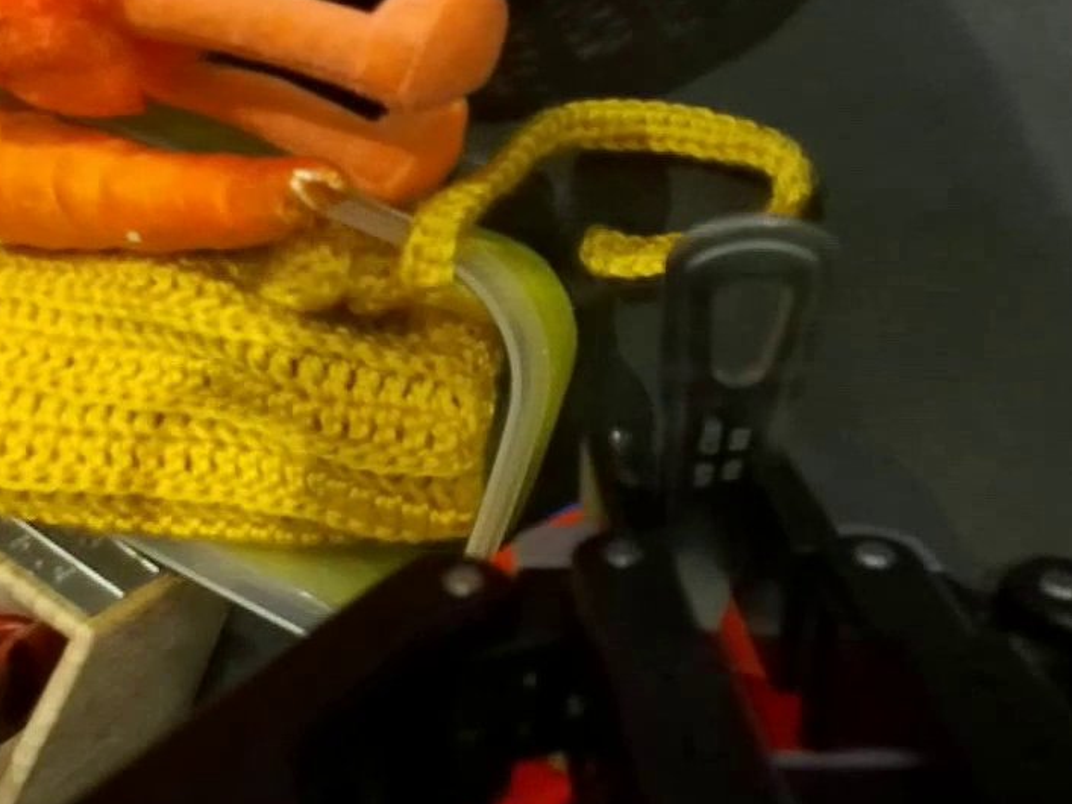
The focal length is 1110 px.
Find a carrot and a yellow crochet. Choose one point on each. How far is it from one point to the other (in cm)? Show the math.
Carrot: at (44, 184), depth ≈ 26.6 cm
Yellow crochet: at (240, 396), depth ≈ 28.6 cm
Offset across the image ≈ 6.6 cm
Depth offset = 28.6 - 26.6 = 2.0 cm
Total distance = √(offset across the image² + depth offset²) = √(6.6² + 2.0²) = 6.9 cm
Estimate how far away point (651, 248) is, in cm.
30.1
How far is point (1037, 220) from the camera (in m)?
0.271
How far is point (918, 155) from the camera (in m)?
0.278
